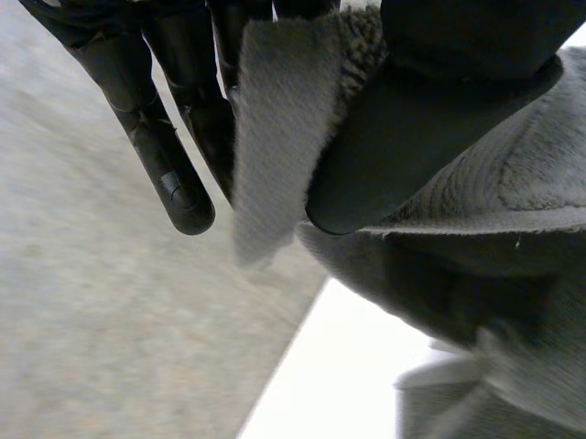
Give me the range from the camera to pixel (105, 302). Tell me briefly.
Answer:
The range from the camera to pixel (105, 302) is 0.52 m.
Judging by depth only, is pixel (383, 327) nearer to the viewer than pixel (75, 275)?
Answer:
yes
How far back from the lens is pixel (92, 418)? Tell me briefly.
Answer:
Looking through the camera, pixel (92, 418) is about 0.49 m away.
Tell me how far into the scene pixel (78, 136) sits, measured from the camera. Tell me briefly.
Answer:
Looking through the camera, pixel (78, 136) is about 0.55 m away.
